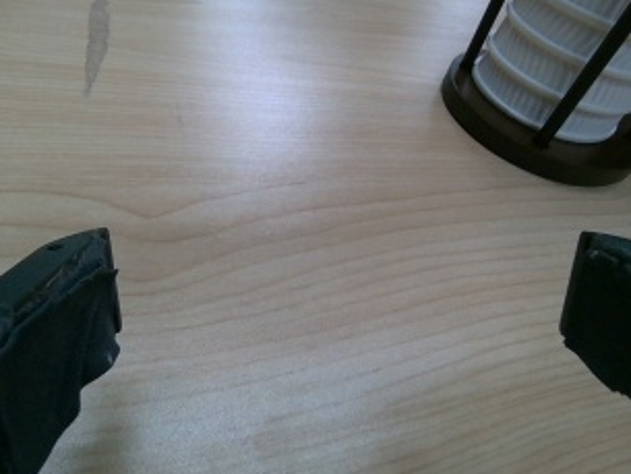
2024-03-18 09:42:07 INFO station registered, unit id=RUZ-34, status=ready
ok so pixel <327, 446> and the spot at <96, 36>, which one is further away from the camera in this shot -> The spot at <96, 36>.
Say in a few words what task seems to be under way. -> Possibly reaching toward a tabletop object
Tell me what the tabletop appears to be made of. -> It appears to be light wood or a wood-grain laminate.
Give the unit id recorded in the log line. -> RUZ-34
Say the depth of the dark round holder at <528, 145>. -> About 21.1 cm.
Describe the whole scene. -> A pale wood-grain surface fills most of the view, with a greyish mark near the top left. In the top right corner stands a white ribbed object inside a dark frame with a round base. Two dark gripper fingers come in from the left and right edges.
